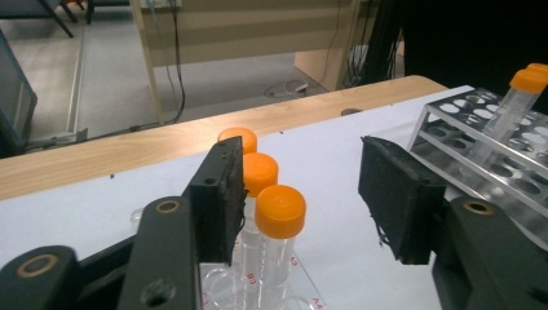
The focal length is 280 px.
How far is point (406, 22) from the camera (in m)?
1.32
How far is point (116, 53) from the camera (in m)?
2.41
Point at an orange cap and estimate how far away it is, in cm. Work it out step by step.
Pixel: (281, 209)
Opposite edges: (278, 238), (282, 185)
Apparent size = √((282 - 278)² + (238 - 185)²) = 53 px
Real size ≈ 2.2 cm
Depth = focal length × real size / apparent size = 280 × 2.2 / 53 = 11.6 cm
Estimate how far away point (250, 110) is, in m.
0.45
